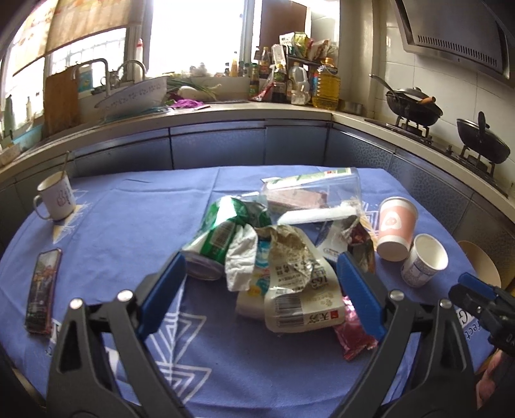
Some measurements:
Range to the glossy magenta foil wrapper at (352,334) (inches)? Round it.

About 6in.

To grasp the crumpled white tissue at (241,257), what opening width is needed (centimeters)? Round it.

The crumpled white tissue at (241,257): about 3cm.

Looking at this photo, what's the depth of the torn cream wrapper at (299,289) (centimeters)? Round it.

About 17cm.

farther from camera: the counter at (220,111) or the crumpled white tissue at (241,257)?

The counter is the farther one.

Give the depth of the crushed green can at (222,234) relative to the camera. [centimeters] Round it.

Its depth is about 20cm.

